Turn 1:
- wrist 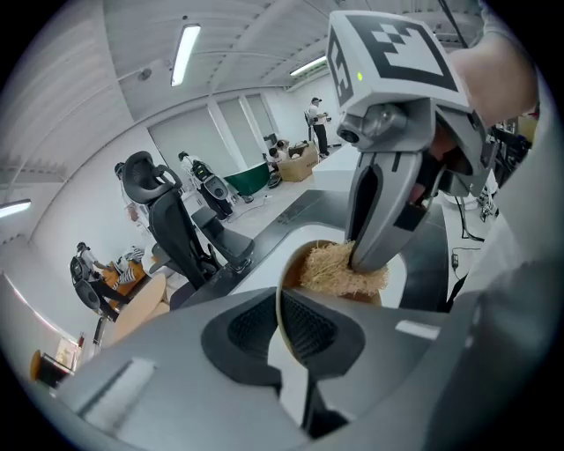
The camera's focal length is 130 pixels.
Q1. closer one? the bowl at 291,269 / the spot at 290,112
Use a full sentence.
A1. Between the spot at 290,112 and the bowl at 291,269, the nearer to the camera turns out to be the bowl at 291,269.

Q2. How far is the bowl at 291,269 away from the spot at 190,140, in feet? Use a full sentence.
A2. Going straight from the bowl at 291,269 to the spot at 190,140 covers 12.6 feet.

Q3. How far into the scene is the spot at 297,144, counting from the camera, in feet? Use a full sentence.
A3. The spot at 297,144 appears at a camera distance of 9.0 feet.

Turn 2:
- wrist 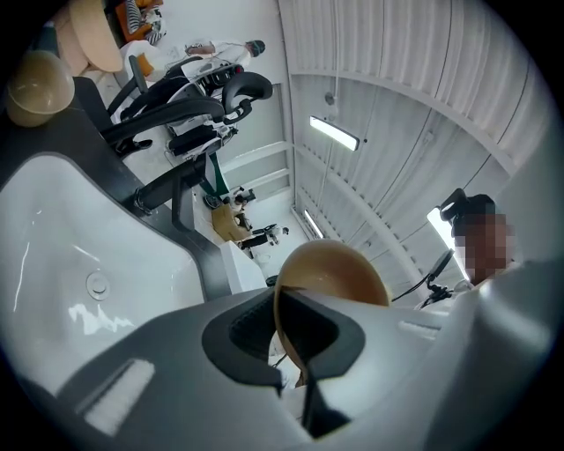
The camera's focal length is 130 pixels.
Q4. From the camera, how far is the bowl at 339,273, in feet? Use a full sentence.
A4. Along the camera's viewing axis, the bowl at 339,273 is 0.5 feet out.

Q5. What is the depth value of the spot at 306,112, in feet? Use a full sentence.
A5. Measured from the camera, the spot at 306,112 is 8.5 feet away.

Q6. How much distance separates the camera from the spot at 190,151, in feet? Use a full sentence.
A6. In camera coordinates, the spot at 190,151 has a depth of 7.3 feet.

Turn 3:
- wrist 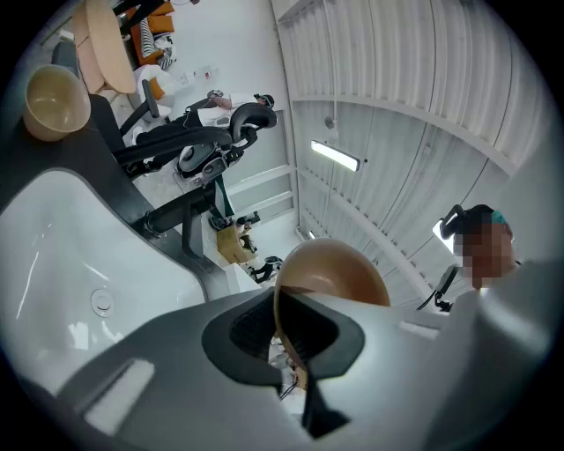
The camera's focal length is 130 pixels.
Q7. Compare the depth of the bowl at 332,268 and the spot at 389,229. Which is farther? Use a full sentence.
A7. Comparing the bowl at 332,268 with the spot at 389,229, the object at greater depth is the spot at 389,229.

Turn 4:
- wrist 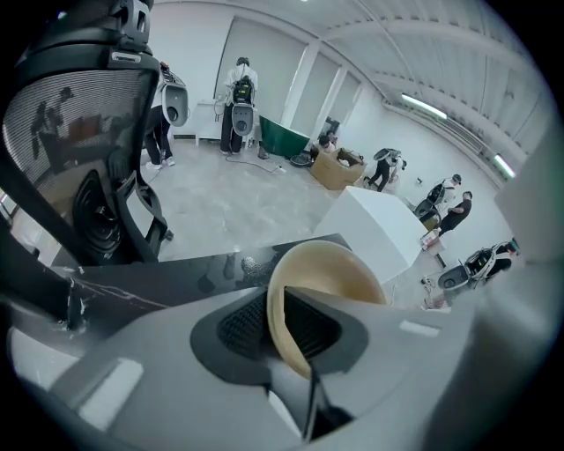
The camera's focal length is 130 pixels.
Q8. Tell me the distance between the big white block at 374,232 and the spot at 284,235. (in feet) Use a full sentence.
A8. Measured point to point, the big white block at 374,232 and the spot at 284,235 are 2.5 feet apart.

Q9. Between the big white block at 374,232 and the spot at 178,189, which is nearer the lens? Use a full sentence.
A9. In this photo, of the spot at 178,189 and the big white block at 374,232, the one closer to the camera is the big white block at 374,232.

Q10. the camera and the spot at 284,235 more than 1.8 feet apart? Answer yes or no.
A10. yes

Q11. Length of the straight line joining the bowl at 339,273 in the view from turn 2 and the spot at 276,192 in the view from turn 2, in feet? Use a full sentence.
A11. The bowl at 339,273 in the view from turn 2 and the spot at 276,192 in the view from turn 2 sit about 16.1 feet from each other.

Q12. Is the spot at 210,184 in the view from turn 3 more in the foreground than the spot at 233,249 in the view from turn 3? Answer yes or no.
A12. yes

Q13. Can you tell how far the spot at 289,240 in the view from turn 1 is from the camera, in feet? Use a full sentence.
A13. From the lens, the spot at 289,240 in the view from turn 1 is about 1.2 feet away.

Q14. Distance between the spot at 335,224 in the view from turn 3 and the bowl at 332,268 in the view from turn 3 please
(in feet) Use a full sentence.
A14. The vector from the spot at 335,224 in the view from turn 3 to the bowl at 332,268 in the view from turn 3 has a length of 11.7 feet.

